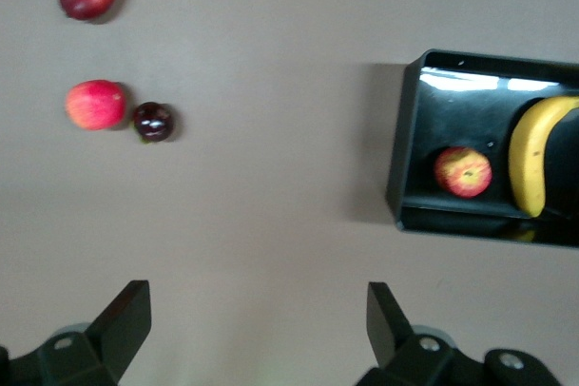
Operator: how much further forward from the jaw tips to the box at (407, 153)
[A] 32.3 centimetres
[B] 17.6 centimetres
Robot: A
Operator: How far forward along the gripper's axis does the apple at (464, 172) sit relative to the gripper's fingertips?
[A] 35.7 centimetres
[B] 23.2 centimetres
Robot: A
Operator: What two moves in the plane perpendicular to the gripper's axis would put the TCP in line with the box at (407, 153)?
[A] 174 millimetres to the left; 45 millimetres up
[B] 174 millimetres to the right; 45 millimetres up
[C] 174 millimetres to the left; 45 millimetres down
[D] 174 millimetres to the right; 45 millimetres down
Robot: B
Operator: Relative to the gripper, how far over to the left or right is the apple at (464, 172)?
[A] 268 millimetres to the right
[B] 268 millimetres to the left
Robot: A
